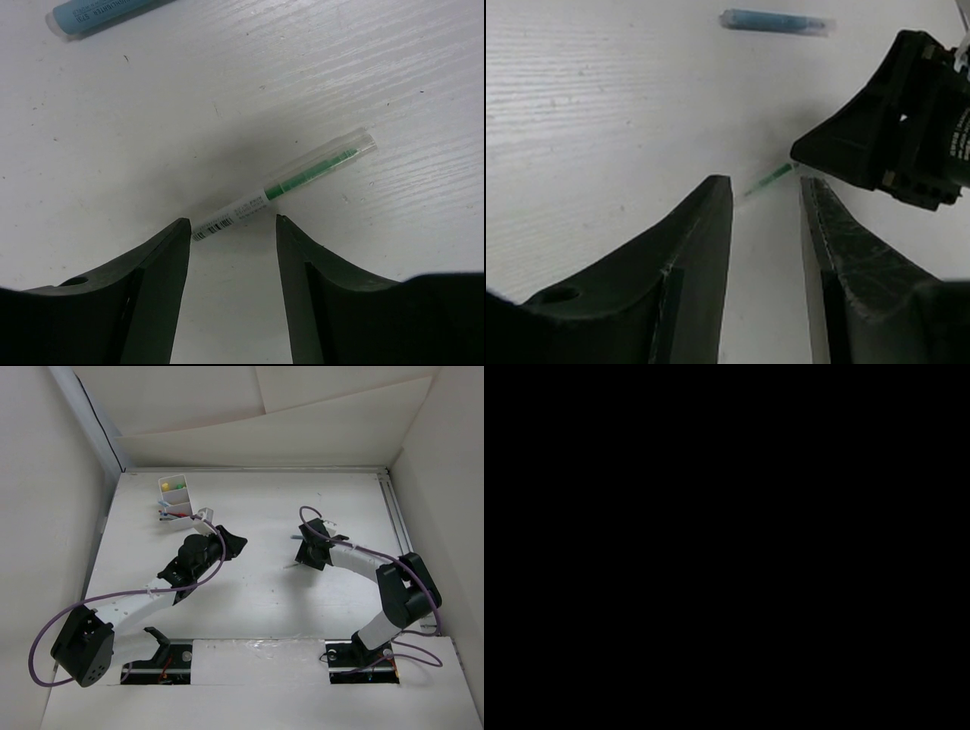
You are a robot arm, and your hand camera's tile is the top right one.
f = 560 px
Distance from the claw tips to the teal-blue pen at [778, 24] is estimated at 12 in.
